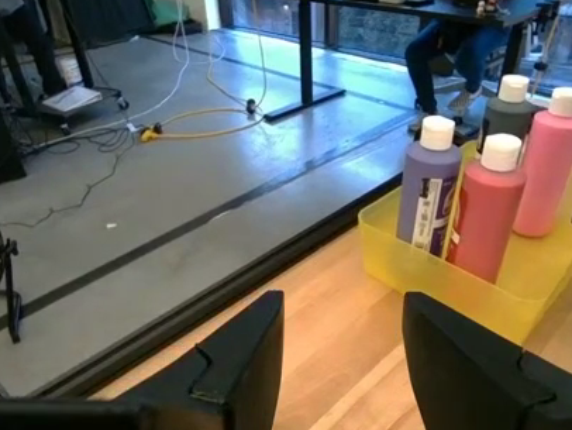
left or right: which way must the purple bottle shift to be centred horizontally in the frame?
left

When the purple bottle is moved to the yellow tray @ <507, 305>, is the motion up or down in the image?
down

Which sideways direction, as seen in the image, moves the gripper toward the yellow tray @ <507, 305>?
right

